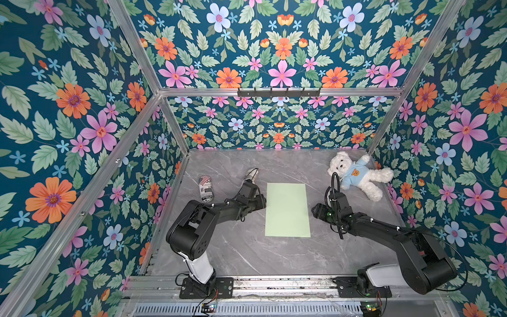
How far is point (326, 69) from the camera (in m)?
0.877
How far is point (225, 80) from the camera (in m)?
0.918
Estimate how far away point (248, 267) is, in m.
0.806
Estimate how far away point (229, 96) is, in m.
0.986
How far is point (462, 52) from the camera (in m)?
0.678
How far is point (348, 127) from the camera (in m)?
1.144
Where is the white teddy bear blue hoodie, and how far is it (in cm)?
(350, 172), 102.9 cm
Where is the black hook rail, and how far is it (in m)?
(303, 93), 0.931 m
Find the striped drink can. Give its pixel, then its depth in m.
(207, 193), 0.990 m
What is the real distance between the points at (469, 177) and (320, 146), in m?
0.700
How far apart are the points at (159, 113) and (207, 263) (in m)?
0.782
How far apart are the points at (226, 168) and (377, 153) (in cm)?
93.2
